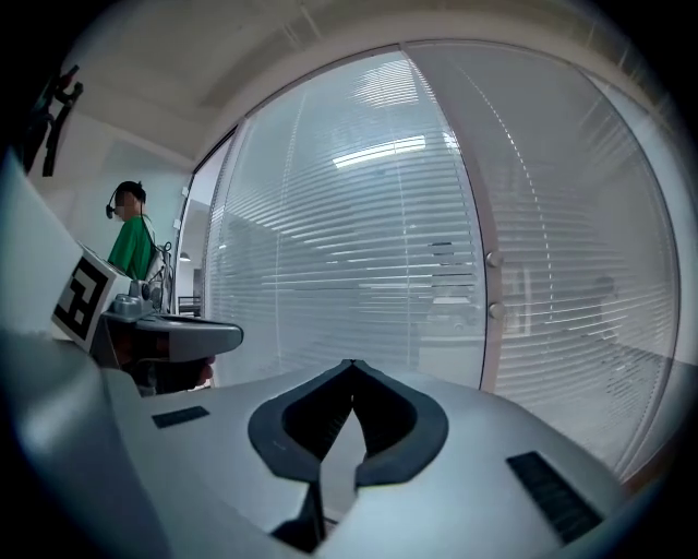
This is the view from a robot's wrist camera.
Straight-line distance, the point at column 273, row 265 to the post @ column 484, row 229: 53 centimetres.
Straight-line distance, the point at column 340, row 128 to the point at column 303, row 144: 14 centimetres.
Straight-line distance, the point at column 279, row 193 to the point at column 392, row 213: 37 centimetres.
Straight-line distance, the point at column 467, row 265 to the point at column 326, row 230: 32 centimetres.
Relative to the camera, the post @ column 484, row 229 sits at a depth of 26 centimetres.
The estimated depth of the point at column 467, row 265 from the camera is 28 centimetres.
